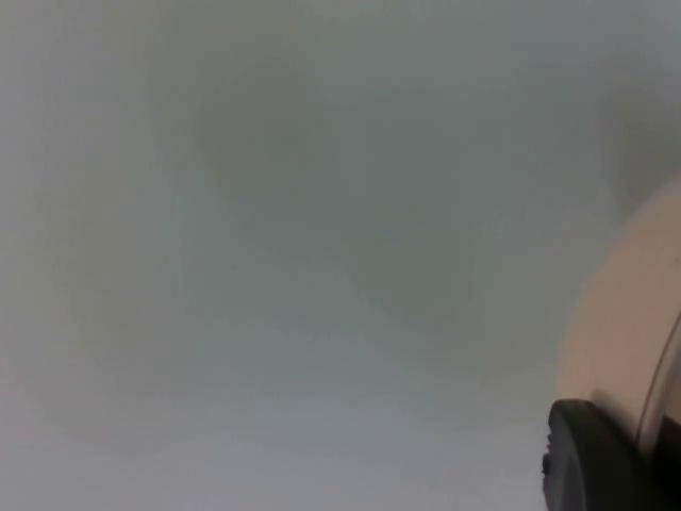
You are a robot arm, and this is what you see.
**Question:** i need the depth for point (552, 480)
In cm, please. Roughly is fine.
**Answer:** 12 cm

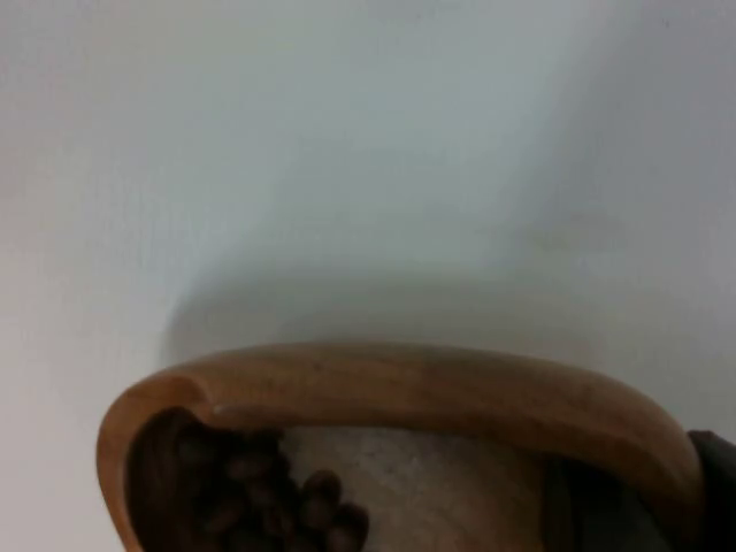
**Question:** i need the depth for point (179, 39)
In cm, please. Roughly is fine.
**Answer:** 14 cm

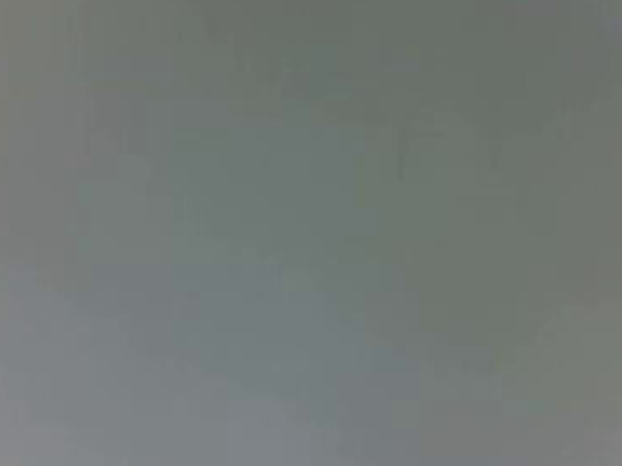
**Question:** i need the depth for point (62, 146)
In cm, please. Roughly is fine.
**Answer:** 25 cm

